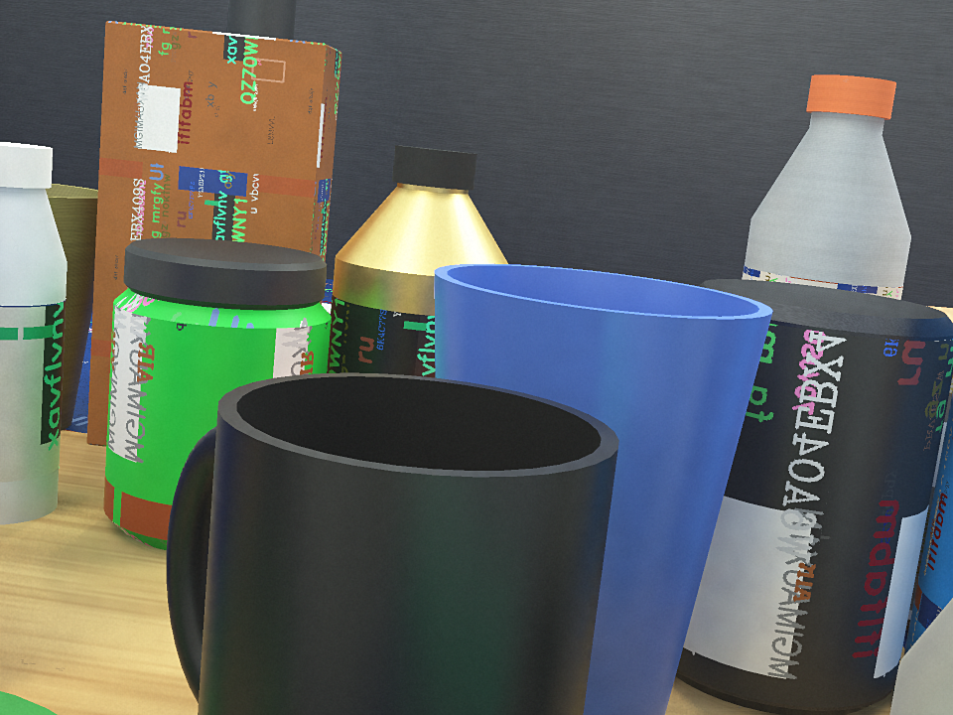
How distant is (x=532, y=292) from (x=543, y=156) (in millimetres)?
739

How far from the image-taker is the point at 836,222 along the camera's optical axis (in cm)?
40.8

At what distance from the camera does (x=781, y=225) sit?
417 millimetres

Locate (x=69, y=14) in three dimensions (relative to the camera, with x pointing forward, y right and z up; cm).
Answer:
(114.9, -40.4, 34.1)

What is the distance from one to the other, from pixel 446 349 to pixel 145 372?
5.78 inches

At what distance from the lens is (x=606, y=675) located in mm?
258

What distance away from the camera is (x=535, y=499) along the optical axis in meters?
0.168

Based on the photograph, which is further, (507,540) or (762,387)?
(762,387)

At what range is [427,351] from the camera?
401mm

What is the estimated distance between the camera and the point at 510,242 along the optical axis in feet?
3.432

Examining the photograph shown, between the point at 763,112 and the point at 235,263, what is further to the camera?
the point at 763,112

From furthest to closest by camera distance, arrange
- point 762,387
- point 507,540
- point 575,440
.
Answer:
1. point 762,387
2. point 575,440
3. point 507,540

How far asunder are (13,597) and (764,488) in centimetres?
21.4

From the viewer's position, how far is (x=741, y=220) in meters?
0.982

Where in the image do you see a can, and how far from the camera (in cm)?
(822, 503), 29.7 cm

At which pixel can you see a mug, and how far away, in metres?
[389,549], 0.163 metres

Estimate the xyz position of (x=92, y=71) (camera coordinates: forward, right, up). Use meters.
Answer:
(1.150, -0.382, 0.284)

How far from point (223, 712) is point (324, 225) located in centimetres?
33.6

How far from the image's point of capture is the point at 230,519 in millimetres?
177
